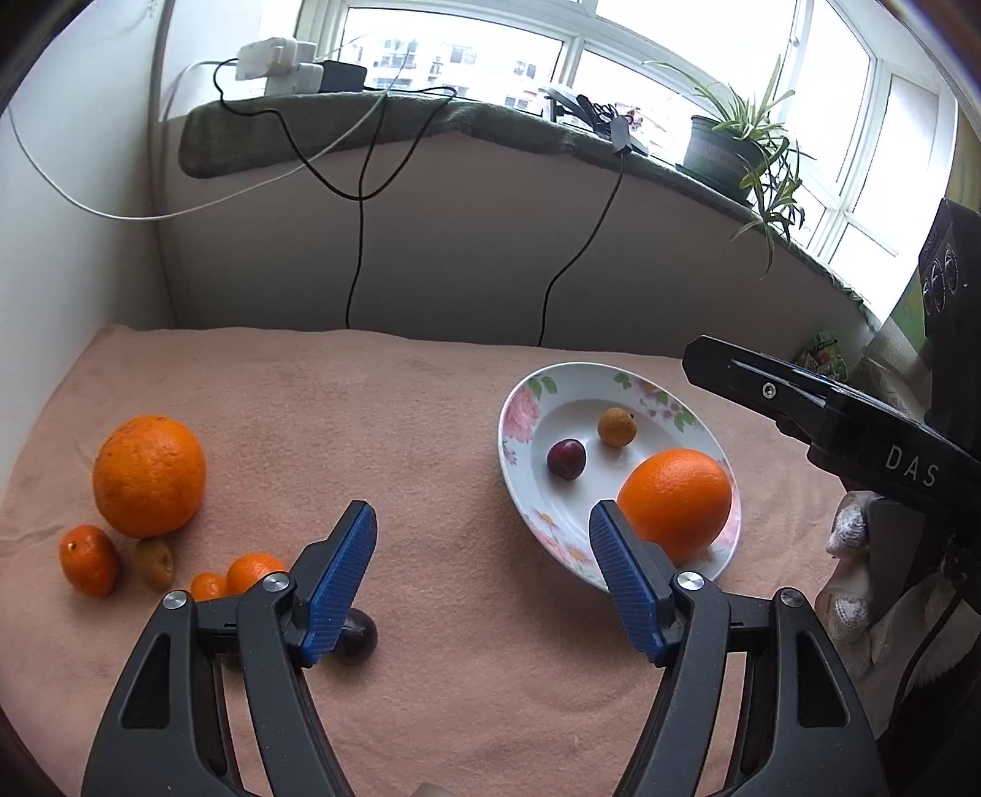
Query: To reach the plate at pixel (520, 491), which way would the cloth at pixel (368, 417) need to slide across the image, right or left?
Result: Right
Query: Which 3D move takes the dark plum at pixel (566, 458) to the plate at pixel (520, 491), stated as camera left/right, up/down and forward/back distances?
Result: 3.1 cm to the left, 1.2 cm down, 3.5 cm back
Query: Direction check: does moving the cloth at pixel (368, 417) to the small brownish fruit at pixel (615, 428) mean going left or right in the image?
Result: Right
Query: Estimate the width of the dark plum: is it below 4 cm? (Y/N)
Result: Y
